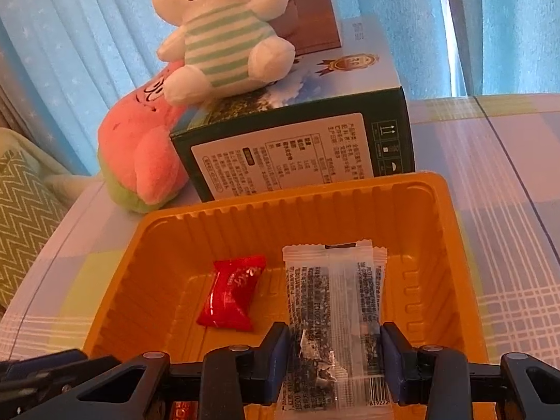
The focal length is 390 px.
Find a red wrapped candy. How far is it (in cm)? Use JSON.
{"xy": [230, 293], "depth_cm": 29.4}
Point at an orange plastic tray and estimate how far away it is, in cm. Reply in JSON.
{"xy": [443, 233], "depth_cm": 24.1}
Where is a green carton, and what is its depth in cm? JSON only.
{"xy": [299, 145], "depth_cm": 31.3}
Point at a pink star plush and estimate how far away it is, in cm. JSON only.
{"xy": [144, 150], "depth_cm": 38.0}
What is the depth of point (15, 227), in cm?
81.2
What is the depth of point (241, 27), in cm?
27.4
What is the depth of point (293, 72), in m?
0.341
